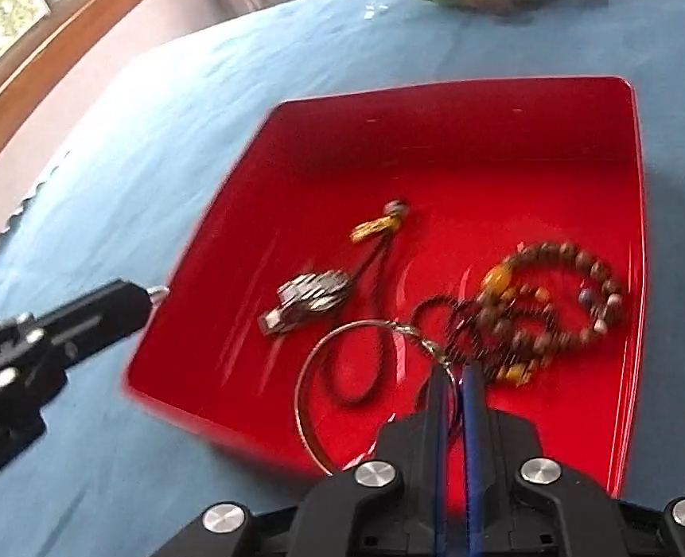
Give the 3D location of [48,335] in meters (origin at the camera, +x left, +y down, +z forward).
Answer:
(0.099, 0.019, 0.140)

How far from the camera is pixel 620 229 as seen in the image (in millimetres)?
247

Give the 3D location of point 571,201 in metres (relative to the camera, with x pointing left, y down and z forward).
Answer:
(-0.139, -0.047, 0.273)

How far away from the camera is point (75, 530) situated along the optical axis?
0.990 ft

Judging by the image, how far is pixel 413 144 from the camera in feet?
1.08

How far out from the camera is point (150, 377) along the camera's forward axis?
271 mm

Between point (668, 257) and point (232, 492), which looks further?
point (232, 492)

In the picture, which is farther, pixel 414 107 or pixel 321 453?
pixel 414 107

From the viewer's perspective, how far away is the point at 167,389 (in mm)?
282

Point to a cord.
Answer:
(307, 303)

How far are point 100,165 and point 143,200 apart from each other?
19.2cm

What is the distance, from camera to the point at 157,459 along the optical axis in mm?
302

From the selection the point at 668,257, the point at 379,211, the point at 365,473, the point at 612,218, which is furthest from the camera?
the point at 379,211

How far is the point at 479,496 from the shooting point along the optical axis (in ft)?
0.25

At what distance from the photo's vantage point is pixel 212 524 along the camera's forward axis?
7.3cm

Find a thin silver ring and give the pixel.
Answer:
[301, 403]

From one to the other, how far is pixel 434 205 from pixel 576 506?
268 mm

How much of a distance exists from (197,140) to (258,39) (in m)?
0.22

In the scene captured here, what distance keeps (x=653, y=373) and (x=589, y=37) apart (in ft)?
1.01
